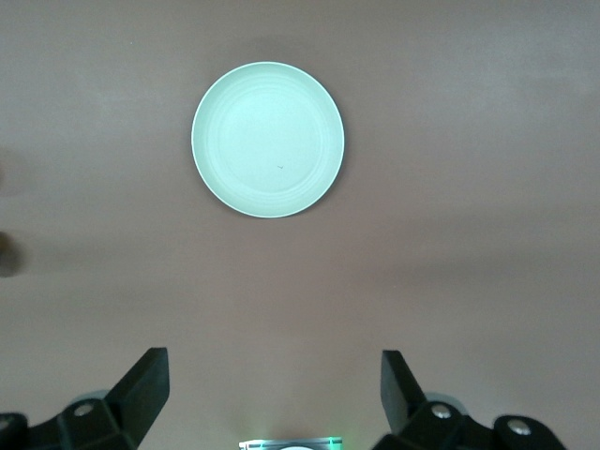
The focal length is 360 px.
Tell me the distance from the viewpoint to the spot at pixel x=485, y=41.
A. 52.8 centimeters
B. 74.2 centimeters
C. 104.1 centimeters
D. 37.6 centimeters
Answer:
A. 52.8 centimeters
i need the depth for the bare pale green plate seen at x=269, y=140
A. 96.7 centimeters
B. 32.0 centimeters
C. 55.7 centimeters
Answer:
C. 55.7 centimeters
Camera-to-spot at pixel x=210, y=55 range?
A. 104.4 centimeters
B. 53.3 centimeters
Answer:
B. 53.3 centimeters
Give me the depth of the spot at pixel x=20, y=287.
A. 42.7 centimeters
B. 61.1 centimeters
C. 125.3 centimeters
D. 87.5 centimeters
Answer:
B. 61.1 centimeters
